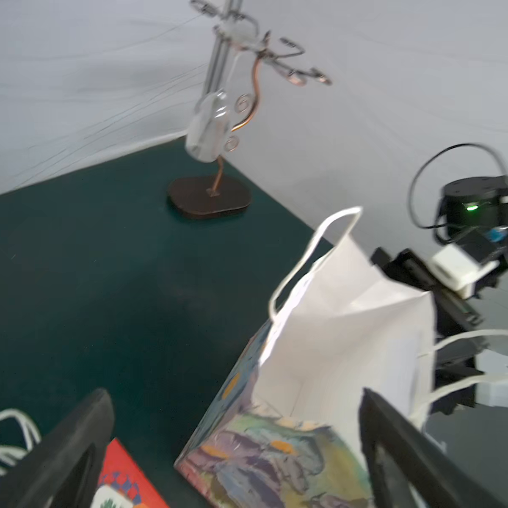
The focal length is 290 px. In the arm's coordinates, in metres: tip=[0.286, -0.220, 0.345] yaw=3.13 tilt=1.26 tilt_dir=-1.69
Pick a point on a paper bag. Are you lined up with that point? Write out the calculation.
Paper bag: pixel (270, 450)
Going straight down, the gripper lands at: (140, 503)
Offset right in the image ≈ 0.072 m
Offset up in the image ≈ 0.015 m
Image right, in the arm's axes = (cos(yaw), sin(yaw)) = (cos(3.13), sin(3.13)) = (-1.000, 0.012)
Image up, in the arm's axes = (-sin(yaw), cos(yaw)) = (-0.012, -1.000)
Move = offset right * image right + offset up * image up = 0.072 * (-1.000, 0.012) + 0.015 * (-0.012, -1.000) = (-0.072, -0.014) m
Target = tip + move = (0.286, -0.220) + (-0.072, -0.014) = (0.214, -0.234) m
Distance to move = sqrt((-0.072)^2 + (-0.014)^2) = 0.073 m
Lined up (within 0.02 m)? 0.073 >= 0.02, so no
